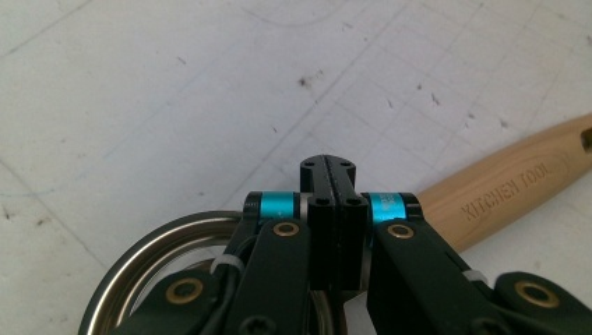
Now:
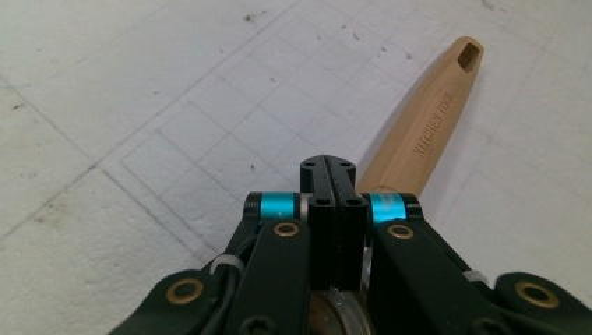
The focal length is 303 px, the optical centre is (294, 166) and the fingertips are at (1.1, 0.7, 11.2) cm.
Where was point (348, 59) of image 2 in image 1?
[430, 133]
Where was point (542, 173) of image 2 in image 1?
out of view
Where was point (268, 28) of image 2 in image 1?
[328, 95]
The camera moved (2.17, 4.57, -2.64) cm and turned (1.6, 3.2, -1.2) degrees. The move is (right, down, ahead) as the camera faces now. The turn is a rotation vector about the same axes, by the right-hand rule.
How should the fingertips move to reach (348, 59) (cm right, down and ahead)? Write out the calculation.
In image 1: (430, 133)
Lens distortion: small
With the camera's turn undone = (430, 133) rotated by (-1.6, -3.2, 1.2) degrees = (410, 145)
Parallax in y = 145 − 59 = 86 px
Pixels from centre = 145 − 166 = -21 px
Depth = (focal length × move down − pixels from centre × move ahead) / parallax = (303 × 4.57 − (-21) × (-2.64)) / 86 = (1384.71 − 55.44) / 86 = 1329.27 / 86 = 15.5 cm
Right of the camera = (x − centre x) × depth / focal length = (348 − 294) × 15.5 / 303 = 2.8 cm
Down from the camera = (y − centre y) × depth / focal length = (59 − 166) × 15.5 / 303 = -5.5 cm
From the fingertips = (right, down, depth) − fingertips = (2.8, -5.5, 15.5) − (1.1, 0.7, 11.2) = (1.7, -6.2, 4.3) cm
Between the fingers? no
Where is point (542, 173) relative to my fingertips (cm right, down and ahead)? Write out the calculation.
In image 1: out of view, so can't triangulate
Depth by eye ≈ 13.4 cm
Right of the camera = (x − centre x) × depth / focal length = (542 − 294) × 13.4 / 303 = 11.0 cm
Down from the camera = (y − centre y) × depth / focal length = (173 − 166) × 13.4 / 303 = 0.3 cm
From the fingertips = (right, down, depth) − fingertips = (11.0, 0.3, 13.4) − (1.1, 0.7, 11.2) = (9.9, -0.4, 2.2) cm
Between the fingers? no
